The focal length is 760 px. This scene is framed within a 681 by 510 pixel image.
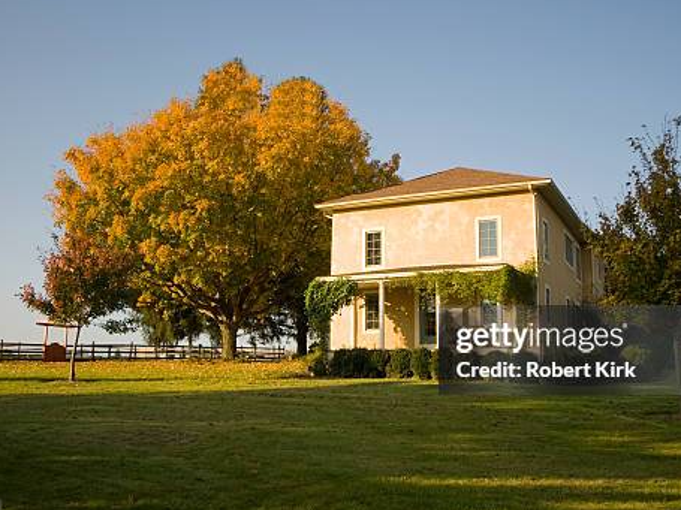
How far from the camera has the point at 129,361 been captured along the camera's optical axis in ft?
141

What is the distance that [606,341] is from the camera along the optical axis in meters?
27.7

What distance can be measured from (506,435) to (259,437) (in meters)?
4.27

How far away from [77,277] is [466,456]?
59.1ft

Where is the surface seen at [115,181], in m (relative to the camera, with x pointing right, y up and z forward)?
(-11.20, 3.66, 38.36)

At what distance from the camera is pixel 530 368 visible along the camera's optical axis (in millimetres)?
25924

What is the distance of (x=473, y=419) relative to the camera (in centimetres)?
1497

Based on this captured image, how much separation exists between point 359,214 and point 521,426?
720 inches

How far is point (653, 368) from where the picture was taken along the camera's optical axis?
2966 cm

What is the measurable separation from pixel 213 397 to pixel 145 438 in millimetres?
6890

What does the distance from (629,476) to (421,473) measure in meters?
2.72

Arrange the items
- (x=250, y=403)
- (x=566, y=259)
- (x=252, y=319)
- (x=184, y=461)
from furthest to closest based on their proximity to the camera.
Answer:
(x=252, y=319) → (x=566, y=259) → (x=250, y=403) → (x=184, y=461)

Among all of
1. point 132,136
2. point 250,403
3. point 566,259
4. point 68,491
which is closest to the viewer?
point 68,491

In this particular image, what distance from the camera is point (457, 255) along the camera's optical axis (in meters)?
29.3

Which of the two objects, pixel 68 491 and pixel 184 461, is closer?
pixel 68 491

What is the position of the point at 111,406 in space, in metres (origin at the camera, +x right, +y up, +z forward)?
(-4.84, -3.20, 16.22)

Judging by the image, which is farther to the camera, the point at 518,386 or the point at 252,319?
the point at 252,319

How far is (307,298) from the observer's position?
29.7 metres

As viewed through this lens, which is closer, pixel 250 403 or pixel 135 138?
pixel 250 403

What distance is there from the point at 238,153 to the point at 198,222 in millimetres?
4116

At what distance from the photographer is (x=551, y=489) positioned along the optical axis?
8823 mm

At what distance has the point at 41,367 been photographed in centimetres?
3510

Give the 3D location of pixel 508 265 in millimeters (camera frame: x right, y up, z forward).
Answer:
(5928, -370, 26882)
